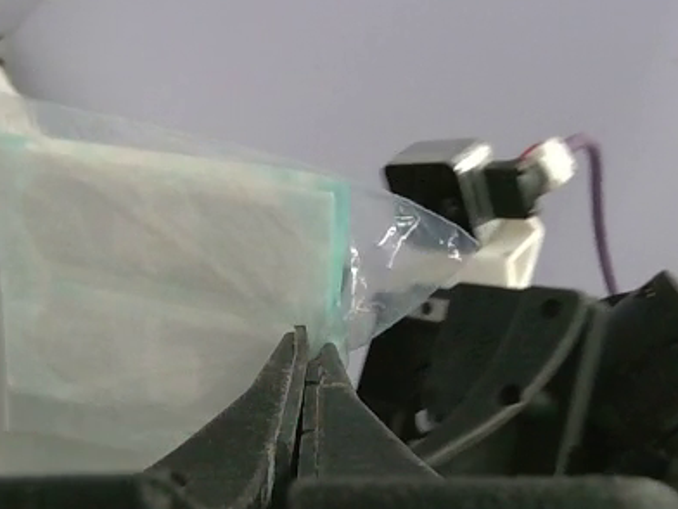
The spot at pixel column 320, row 419 is at a depth of 9.8 cm.
The spot at pixel column 455, row 329 appears at a camera distance of 25.2 cm.
The depth of the spot at pixel column 149, row 366 is 18.0 cm.
Comparing the spot at pixel column 656, row 113 and the spot at pixel column 44, row 272, the more distant object is the spot at pixel column 656, row 113.
